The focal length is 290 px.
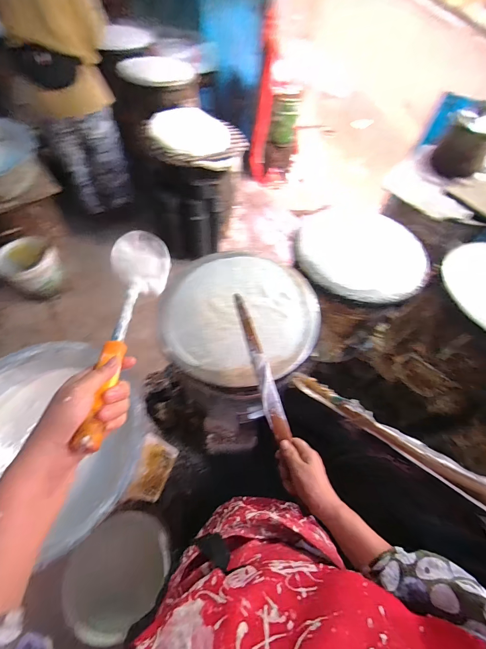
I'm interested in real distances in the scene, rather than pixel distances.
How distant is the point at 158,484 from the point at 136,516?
215mm

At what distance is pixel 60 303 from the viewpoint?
5.622 feet

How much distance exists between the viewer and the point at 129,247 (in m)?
0.51

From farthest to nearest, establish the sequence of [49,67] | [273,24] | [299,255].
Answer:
[273,24] > [49,67] > [299,255]

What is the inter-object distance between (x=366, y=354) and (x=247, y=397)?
0.77m

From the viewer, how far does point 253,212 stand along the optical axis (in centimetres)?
226.8

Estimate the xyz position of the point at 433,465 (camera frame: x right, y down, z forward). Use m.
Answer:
(0.417, 0.306, 0.633)

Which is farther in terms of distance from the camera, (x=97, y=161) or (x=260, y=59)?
(x=260, y=59)

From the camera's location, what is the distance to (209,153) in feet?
4.72

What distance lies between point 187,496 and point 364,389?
36.20 inches

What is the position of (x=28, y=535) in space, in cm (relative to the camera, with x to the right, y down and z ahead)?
(-20.3, 20.0, 27.5)

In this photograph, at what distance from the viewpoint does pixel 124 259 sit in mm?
508

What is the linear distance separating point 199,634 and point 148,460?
2.071 feet

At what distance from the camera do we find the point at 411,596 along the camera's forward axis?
0.33 meters

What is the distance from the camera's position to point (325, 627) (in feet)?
0.73

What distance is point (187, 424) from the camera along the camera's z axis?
4.396ft

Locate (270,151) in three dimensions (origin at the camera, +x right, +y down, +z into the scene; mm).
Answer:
(225, -1392, 2339)

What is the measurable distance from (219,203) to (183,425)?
3.953 ft

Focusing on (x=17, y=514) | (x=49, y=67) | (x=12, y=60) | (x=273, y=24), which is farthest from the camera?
(x=273, y=24)

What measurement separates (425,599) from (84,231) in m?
2.18

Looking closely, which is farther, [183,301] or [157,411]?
[157,411]

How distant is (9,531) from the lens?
26.2 cm

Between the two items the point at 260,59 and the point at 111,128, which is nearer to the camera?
the point at 111,128
